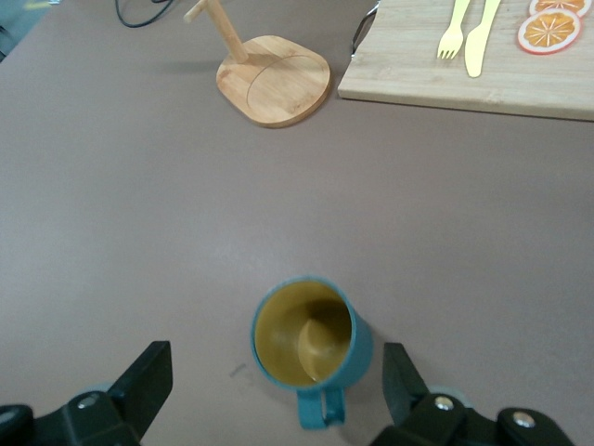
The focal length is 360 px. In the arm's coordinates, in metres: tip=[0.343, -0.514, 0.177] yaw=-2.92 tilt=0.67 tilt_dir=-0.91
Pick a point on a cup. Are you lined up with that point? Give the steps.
Cup: pixel (312, 346)
Where the gripper would land if lowered vertically: (333, 383)
Error right in the picture ≈ -0.043 m
Error up in the picture ≈ 0.043 m
Picture right, in the arm's axes = (cos(yaw), sin(yaw)) = (cos(-2.92), sin(-2.92)) = (-0.976, -0.220)
Picture up, in the arm's axes = (-sin(yaw), cos(yaw)) = (0.220, -0.976)
Move = error right * picture right + error up * picture up = -0.043 * (-0.976, -0.220) + 0.043 * (0.220, -0.976) = (0.051, -0.033) m
Target = tip + move = (0.343, -0.514) + (0.051, -0.033) = (0.394, -0.547) m
Distance to move = sqrt(0.051^2 + (-0.033)^2) = 0.061 m
Lined up (within 0.02 m)? 0.061 >= 0.02, so no
